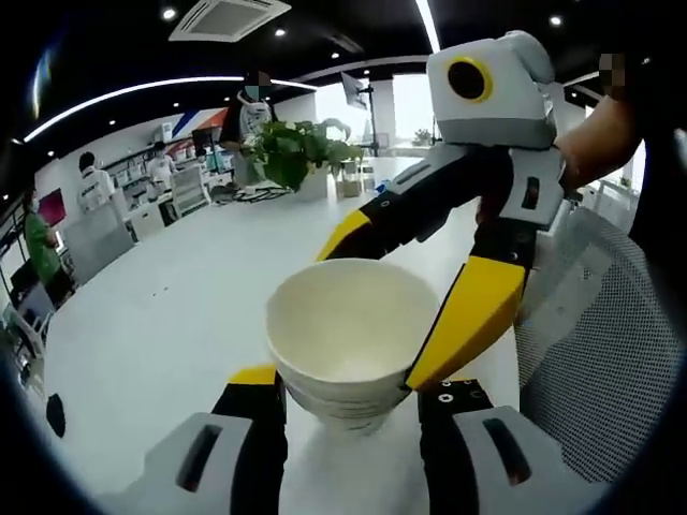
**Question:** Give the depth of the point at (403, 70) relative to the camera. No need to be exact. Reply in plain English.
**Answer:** The point at (403, 70) has a depth from the camera of 3.93 metres.

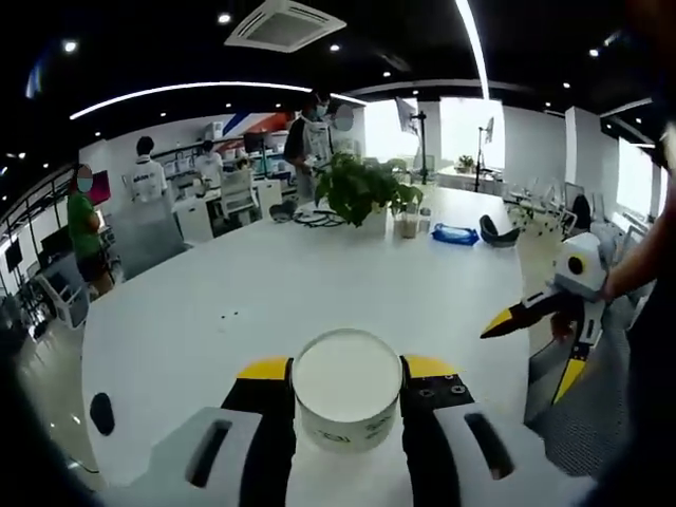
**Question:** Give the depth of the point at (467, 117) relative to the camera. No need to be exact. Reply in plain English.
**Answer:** The point at (467, 117) has a depth from the camera of 3.98 metres.

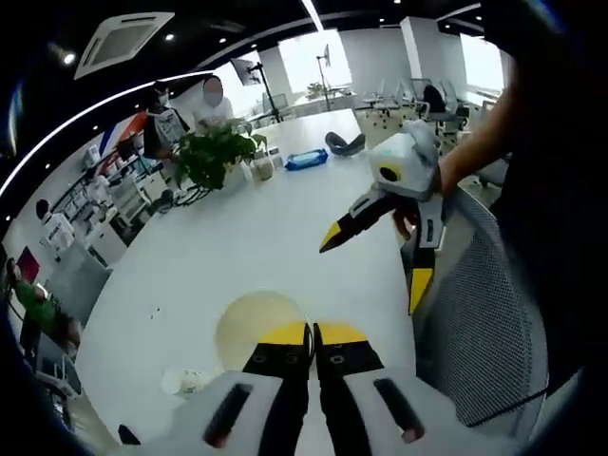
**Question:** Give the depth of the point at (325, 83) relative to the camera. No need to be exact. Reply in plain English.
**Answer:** The point at (325, 83) has a depth from the camera of 2.39 metres.

